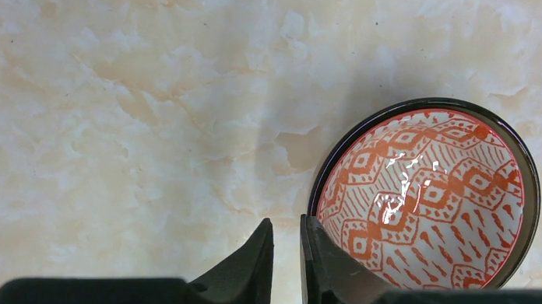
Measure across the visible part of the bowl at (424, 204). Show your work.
Physical size ≈ 12.3 cm
Edges: (345, 135), (526, 253)
Apparent size = √((526 - 345)² + (253 - 135)²) = 216 px
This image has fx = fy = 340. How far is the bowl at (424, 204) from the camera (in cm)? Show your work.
Distance from the camera = focal length × physical size / apparent size = 340 × 12.3 / 216 = 19.4 cm
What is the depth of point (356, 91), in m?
0.225
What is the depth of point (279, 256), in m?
0.250
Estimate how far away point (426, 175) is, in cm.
19.6
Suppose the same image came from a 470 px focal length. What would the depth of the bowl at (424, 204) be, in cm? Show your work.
Distance from the camera = focal length × physical size / apparent size = 470 × 12.3 / 216 = 26.8 cm
